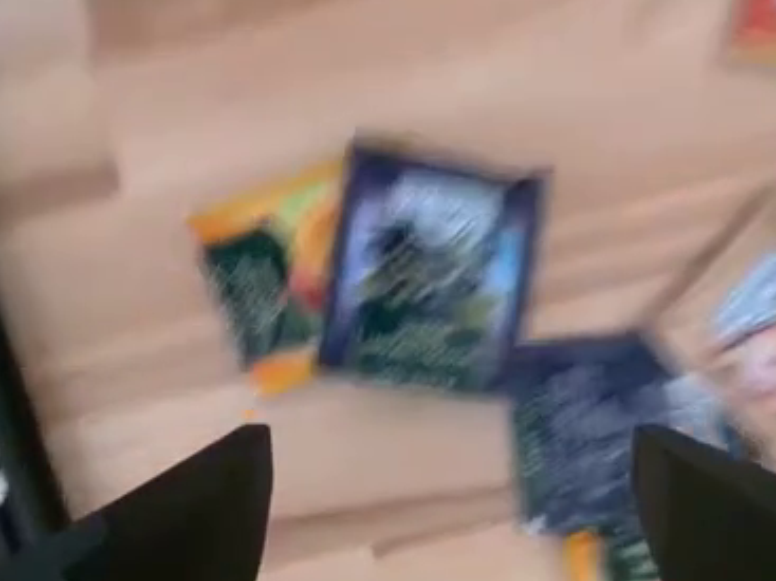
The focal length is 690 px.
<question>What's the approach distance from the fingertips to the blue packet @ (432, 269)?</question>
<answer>about 12.1cm</answer>
